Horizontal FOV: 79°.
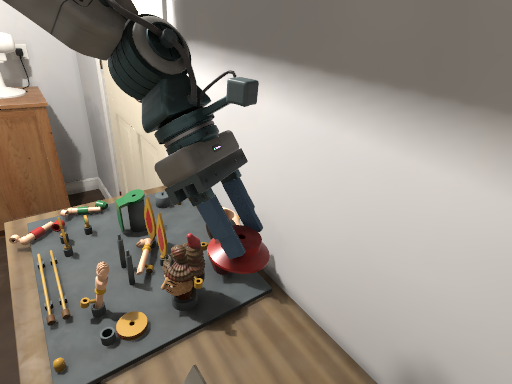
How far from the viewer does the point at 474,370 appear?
15.74 inches

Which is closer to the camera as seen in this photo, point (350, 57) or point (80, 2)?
point (80, 2)

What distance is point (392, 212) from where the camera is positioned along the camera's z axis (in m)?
0.441

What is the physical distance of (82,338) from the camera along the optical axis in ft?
1.803

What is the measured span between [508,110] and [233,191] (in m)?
0.304

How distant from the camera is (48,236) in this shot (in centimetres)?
77.6

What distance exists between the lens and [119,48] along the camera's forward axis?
0.307 metres

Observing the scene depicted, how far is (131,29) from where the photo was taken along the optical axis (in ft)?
0.975

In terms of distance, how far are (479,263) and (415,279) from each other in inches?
3.57

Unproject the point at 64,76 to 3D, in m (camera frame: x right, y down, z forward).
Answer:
(-1.253, -0.756, 2.016)

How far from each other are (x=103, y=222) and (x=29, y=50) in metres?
1.670

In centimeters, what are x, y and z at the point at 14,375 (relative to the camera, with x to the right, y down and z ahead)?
(-94.5, 71.8, 120.5)

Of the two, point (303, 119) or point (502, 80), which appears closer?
point (502, 80)

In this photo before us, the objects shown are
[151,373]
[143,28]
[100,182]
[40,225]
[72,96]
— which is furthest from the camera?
[100,182]

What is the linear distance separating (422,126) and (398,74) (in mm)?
72

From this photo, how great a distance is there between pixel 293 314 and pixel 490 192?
1.445ft

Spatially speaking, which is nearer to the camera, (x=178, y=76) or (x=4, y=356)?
(x=178, y=76)

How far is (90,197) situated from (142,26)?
2.356m

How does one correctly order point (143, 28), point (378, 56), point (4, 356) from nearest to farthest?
point (143, 28) → point (378, 56) → point (4, 356)

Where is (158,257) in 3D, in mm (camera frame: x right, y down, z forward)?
(-236, 158, 744)

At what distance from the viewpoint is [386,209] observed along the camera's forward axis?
17.61 inches

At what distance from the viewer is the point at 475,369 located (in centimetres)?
39.9

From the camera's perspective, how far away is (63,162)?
7.347 ft
